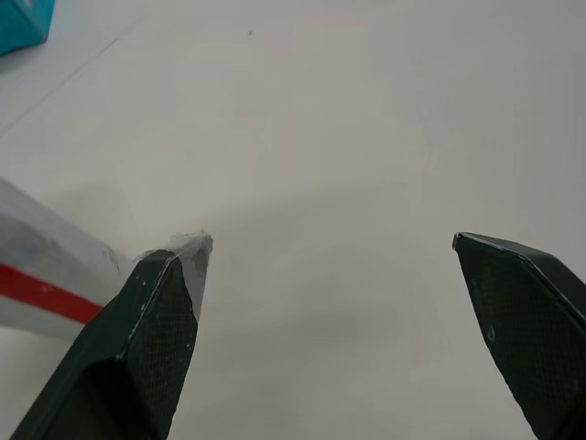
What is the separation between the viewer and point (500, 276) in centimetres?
8.0

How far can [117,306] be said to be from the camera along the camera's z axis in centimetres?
6.3

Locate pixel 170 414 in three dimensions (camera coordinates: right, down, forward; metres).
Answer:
(-0.024, 0.038, 0.071)

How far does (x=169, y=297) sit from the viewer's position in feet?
0.23

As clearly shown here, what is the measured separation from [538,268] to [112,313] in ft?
0.26

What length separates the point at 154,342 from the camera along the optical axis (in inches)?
2.54

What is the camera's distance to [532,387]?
70mm

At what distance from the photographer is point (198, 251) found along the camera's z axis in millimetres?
93

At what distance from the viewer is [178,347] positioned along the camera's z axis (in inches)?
2.96

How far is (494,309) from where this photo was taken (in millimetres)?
83

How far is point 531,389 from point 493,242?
0.03 meters

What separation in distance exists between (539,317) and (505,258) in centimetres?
1.5

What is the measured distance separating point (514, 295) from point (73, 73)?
0.35m

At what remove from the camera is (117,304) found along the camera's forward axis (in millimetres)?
64

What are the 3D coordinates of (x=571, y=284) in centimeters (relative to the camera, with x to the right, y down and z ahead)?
(5.1, 1.2, 6.5)

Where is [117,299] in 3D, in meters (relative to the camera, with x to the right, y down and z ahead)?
(-0.032, 0.014, 0.065)
